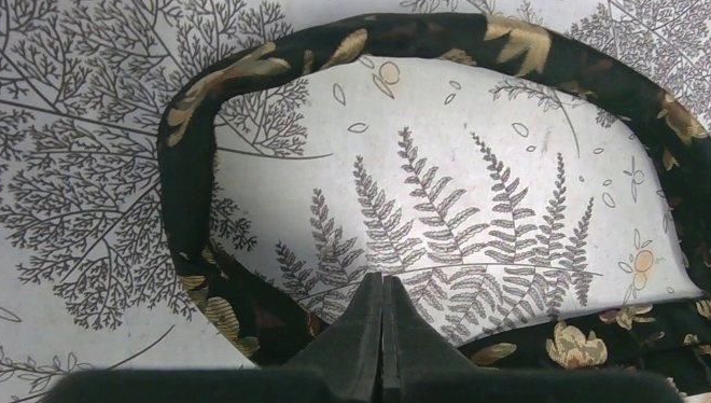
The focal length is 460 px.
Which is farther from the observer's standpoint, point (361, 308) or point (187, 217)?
point (187, 217)

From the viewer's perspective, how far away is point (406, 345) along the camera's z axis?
86 mm

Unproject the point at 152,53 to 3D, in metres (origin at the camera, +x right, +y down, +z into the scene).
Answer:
(-0.055, -0.040, 0.133)

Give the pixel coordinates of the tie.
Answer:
[472,38]

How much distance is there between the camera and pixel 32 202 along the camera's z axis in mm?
127

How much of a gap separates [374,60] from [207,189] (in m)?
0.067

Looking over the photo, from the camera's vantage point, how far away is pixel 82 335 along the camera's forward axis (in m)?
0.133

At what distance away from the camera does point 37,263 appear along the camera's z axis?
0.128 meters

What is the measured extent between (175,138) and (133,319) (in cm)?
5.4

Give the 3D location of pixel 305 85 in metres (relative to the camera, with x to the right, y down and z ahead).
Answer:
(-0.015, -0.036, 0.148)

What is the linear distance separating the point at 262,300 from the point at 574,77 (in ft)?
0.460

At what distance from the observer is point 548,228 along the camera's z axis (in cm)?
18.8

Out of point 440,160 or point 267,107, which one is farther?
point 440,160

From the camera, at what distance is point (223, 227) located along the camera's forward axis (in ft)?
0.471

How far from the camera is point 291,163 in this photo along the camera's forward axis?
14.9 centimetres

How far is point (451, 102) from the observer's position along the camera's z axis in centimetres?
16.6

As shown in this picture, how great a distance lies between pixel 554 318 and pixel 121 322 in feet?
0.544

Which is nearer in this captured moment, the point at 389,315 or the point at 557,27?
the point at 389,315
